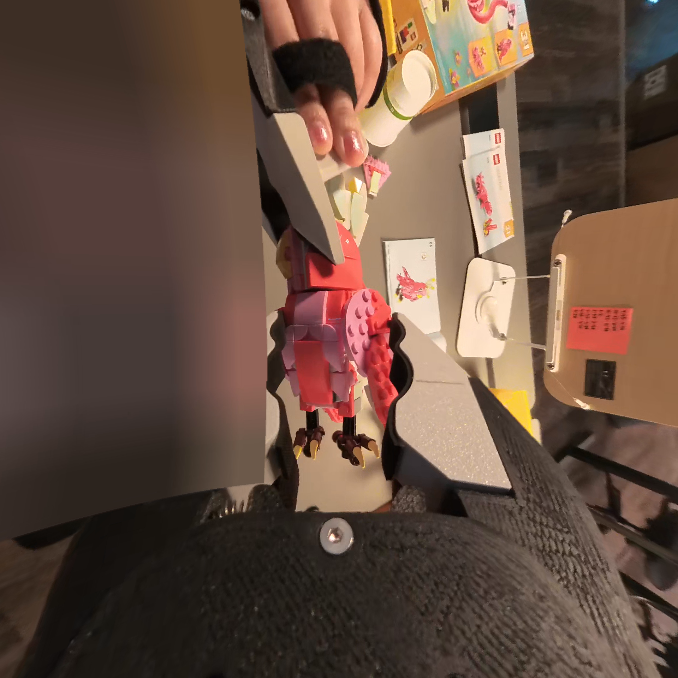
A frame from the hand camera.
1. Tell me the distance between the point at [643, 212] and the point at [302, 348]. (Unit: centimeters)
roughly 59.9 cm
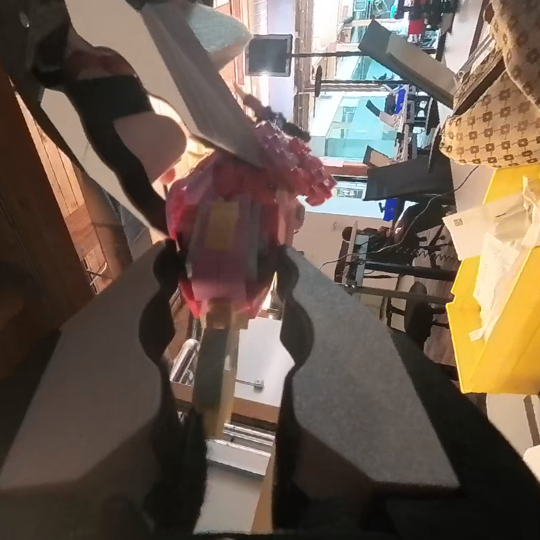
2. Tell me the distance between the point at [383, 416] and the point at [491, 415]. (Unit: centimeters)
roughly 88.9 cm
